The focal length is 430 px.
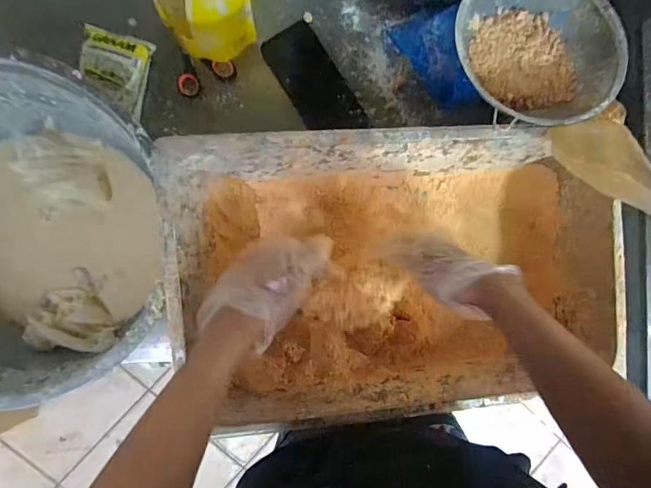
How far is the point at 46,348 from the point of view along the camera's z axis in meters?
0.578

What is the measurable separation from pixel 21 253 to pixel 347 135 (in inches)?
18.35

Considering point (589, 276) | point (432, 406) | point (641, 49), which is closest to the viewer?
point (432, 406)

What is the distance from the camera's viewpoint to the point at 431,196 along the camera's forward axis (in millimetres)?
619

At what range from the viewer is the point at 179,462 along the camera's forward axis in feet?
1.285

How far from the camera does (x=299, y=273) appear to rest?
0.459 metres

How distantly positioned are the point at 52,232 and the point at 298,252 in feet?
1.183

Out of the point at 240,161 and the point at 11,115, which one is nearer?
the point at 240,161

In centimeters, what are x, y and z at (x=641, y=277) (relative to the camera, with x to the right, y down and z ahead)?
(46.4, 4.9, 56.5)

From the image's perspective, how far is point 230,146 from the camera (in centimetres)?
48.8

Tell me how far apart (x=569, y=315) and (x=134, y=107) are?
25.86 inches

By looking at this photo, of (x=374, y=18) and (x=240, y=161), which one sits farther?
(x=374, y=18)

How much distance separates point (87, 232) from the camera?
2.022 feet

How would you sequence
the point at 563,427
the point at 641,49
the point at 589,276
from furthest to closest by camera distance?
the point at 641,49 → the point at 589,276 → the point at 563,427

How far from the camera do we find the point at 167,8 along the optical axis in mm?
577

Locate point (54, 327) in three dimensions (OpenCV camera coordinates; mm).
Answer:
(-343, 112, 591)

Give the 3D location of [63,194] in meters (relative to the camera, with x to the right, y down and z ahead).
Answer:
(-0.327, -0.058, 0.600)

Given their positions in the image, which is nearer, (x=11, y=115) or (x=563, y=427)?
(x=563, y=427)

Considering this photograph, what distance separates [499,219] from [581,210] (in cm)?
11.1

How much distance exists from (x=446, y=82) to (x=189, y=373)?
502 millimetres

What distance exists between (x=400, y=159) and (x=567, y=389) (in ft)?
1.073

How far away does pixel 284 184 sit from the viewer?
2.023 ft

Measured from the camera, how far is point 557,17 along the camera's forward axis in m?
0.556
